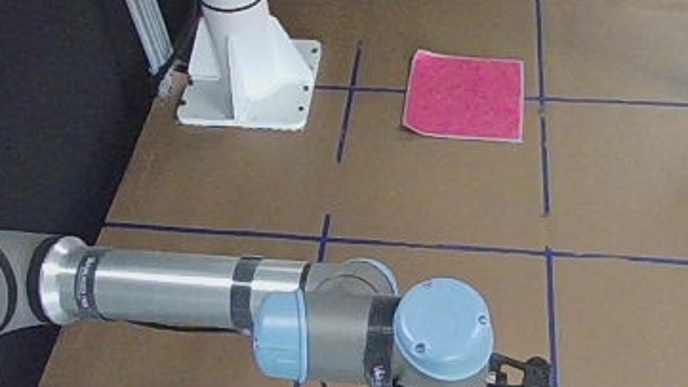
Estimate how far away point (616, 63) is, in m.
1.523
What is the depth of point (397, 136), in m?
1.400
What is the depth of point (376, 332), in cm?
55.8
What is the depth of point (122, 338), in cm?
113.5
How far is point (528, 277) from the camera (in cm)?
120.4
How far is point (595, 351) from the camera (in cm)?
112.5
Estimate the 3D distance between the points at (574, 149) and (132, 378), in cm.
89.9
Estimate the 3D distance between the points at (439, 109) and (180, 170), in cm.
52.8
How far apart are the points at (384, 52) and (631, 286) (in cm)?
75.5
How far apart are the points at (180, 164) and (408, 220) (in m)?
0.458
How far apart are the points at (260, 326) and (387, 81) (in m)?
1.030
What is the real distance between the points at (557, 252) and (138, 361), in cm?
72.1
